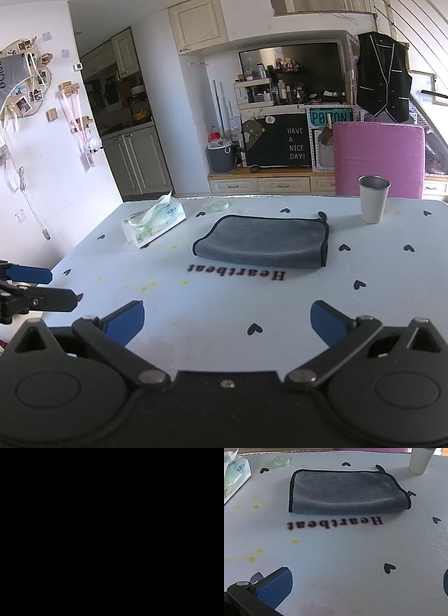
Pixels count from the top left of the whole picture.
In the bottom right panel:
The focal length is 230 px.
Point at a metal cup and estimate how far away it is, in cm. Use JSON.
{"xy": [422, 456], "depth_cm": 70.7}
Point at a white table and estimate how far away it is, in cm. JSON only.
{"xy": [338, 553], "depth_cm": 45.8}
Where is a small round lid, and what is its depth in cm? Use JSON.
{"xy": [281, 460], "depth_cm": 66.0}
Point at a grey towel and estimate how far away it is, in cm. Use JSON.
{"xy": [349, 491], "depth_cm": 59.8}
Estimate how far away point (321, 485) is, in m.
0.599
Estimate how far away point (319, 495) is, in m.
0.562
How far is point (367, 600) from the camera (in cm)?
39.0
